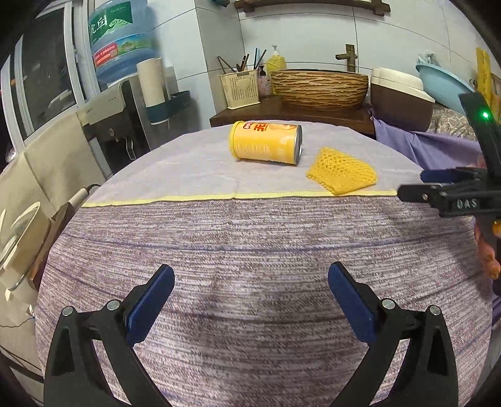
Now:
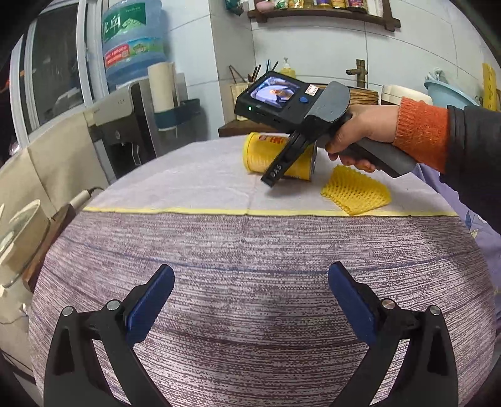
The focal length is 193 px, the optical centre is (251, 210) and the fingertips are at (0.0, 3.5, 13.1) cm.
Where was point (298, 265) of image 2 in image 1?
[282, 243]
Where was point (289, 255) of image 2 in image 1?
[273, 234]
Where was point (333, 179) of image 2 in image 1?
[318, 162]
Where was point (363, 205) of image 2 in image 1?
[348, 185]
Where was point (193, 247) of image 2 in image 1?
[184, 231]
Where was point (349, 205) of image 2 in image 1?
[334, 186]
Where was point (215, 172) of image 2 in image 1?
[204, 161]
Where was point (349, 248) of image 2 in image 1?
[333, 226]
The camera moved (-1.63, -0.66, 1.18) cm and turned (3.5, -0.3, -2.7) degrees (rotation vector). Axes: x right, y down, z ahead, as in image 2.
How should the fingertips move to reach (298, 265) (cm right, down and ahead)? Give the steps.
Match in image 1: (282, 243)
Lens distortion: too large to triangulate
Estimated depth ≈ 18.5 cm
Right of the camera ≈ 4.8 cm
Down from the camera ≈ 5.5 cm
Offset = (right, down, depth) − fingertips = (4.8, 5.5, 18.5) − (0.0, 3.5, 13.1) = (4.8, 2.0, 5.4) cm
Between the fingers? no
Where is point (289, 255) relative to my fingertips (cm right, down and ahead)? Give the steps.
Match in image 1: (273, 234)
Lens distortion: too large to triangulate
Estimated depth ≈ 19.7 cm
Right of the camera ≈ 4.0 cm
Down from the camera ≈ 4.8 cm
Offset = (right, down, depth) − fingertips = (4.0, 4.8, 19.7) − (0.0, 3.5, 13.1) = (4.0, 1.3, 6.6) cm
Between the fingers? no
